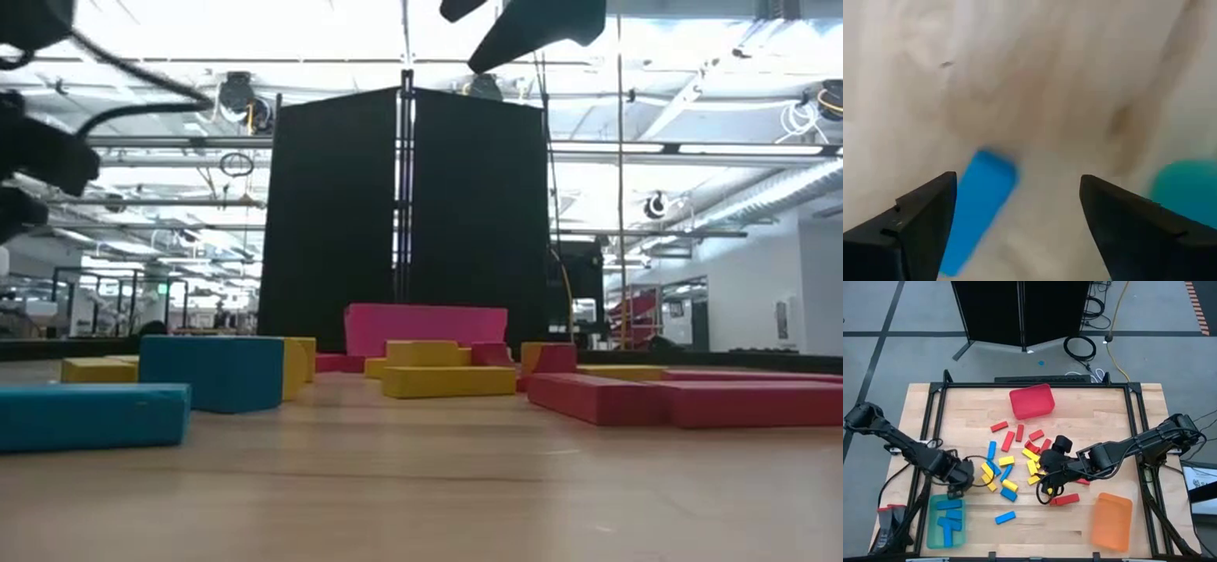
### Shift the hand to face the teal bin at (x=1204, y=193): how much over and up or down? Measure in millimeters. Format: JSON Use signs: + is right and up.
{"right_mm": 104, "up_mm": -17}

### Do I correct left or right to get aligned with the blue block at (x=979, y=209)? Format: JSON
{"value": "left"}

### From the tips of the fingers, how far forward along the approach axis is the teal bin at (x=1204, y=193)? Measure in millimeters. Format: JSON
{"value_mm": 25}

